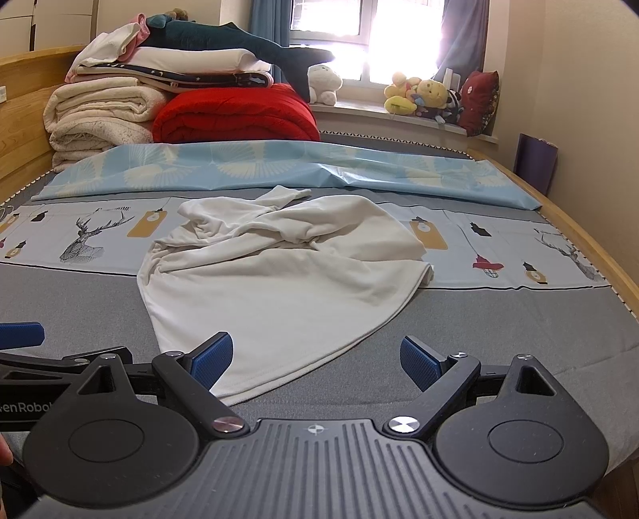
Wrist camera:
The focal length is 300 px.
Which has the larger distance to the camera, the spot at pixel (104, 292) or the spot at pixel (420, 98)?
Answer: the spot at pixel (420, 98)
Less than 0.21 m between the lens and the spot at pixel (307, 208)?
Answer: nope
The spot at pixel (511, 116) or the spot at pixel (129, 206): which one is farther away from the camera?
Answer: the spot at pixel (511, 116)
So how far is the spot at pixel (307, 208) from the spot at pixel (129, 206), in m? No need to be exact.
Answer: about 0.49 m
